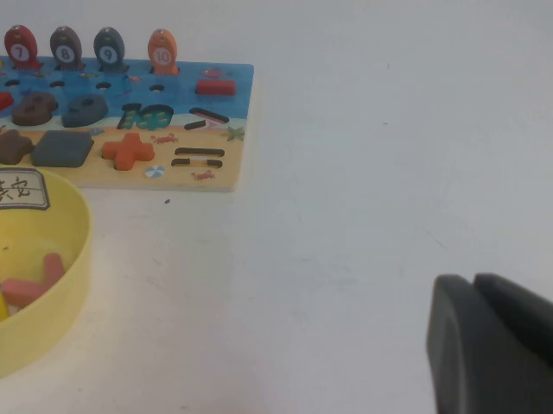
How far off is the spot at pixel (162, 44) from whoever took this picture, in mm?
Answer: Around 462 millimeters.
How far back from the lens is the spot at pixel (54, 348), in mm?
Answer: Around 269 millimeters.
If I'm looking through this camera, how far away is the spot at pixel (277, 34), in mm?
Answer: Around 549 millimeters.
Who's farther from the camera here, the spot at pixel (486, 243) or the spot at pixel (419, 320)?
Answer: The spot at pixel (486, 243).
